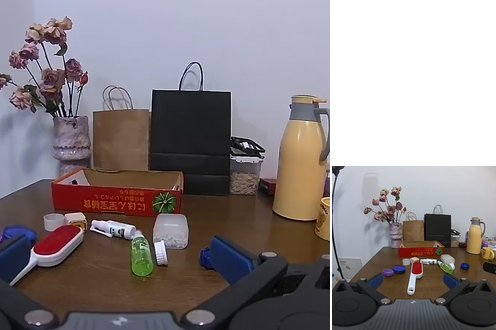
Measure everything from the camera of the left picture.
distance camera the green bottle at <141, 255>
39.9 cm

Please tell me the depth of point <176, 309> as seen from the camera.
32.0 cm

Give me the depth of point <96, 146>.
94.7 cm

Which sits closer to the camera, point <158, 101> or point <155, 258>, in this frame?
point <155, 258>

how far apart the green bottle at <141, 255> and point <156, 82>
68.5 cm

From the camera, how far is point <168, 61>?
92.0 cm

So how far away from us is point <87, 139> in this picture?
91.5 cm

